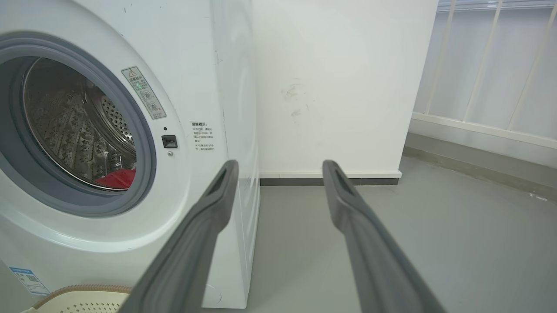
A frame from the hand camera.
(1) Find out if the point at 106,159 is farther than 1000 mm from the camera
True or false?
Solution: false
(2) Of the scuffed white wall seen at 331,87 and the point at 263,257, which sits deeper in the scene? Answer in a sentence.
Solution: Of the scuffed white wall seen at 331,87 and the point at 263,257, the one farther from the camera is the scuffed white wall seen at 331,87.
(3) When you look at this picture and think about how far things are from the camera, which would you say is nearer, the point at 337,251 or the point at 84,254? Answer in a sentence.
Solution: Of the point at 337,251 and the point at 84,254, the shallower in depth is the point at 84,254.
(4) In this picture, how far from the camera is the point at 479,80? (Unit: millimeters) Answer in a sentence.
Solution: The range from the camera to the point at 479,80 is 1199 mm.
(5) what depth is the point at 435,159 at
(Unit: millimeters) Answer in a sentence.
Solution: From the lens, the point at 435,159 is about 1307 mm away.
